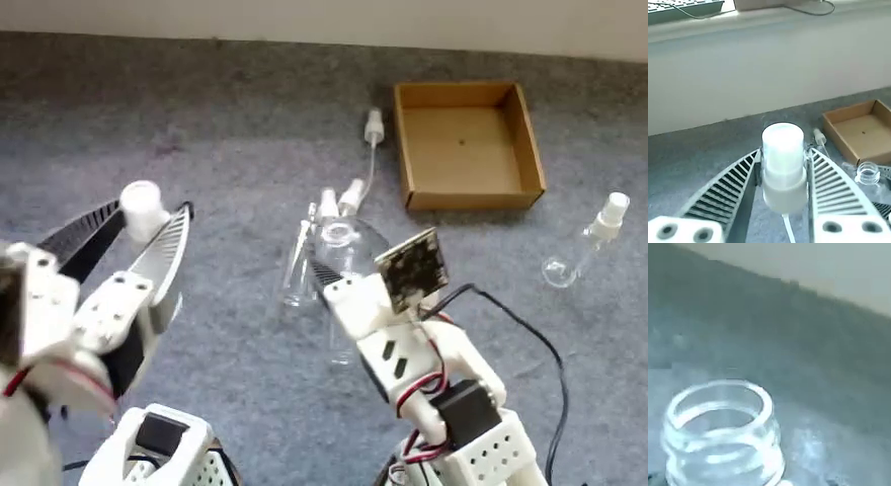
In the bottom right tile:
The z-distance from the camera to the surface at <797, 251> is 52.2 cm.
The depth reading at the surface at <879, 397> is 40.4 cm.
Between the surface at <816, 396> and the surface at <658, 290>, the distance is 21.1 cm.
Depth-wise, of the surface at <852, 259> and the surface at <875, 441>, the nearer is the surface at <875, 441>.
